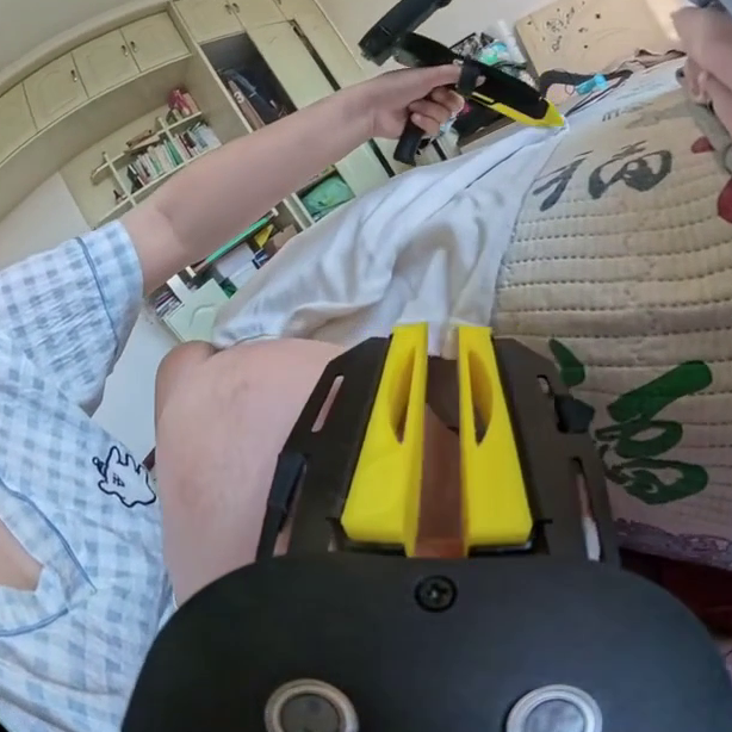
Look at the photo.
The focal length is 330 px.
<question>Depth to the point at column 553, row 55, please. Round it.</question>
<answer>Approx. 131 cm.</answer>
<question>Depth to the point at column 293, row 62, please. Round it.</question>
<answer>Approx. 209 cm.</answer>
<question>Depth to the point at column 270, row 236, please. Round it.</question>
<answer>Approx. 261 cm.</answer>
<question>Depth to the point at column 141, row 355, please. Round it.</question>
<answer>Approx. 240 cm.</answer>
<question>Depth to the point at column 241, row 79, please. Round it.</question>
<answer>Approx. 200 cm.</answer>
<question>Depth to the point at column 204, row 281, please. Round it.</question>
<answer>Approx. 232 cm.</answer>
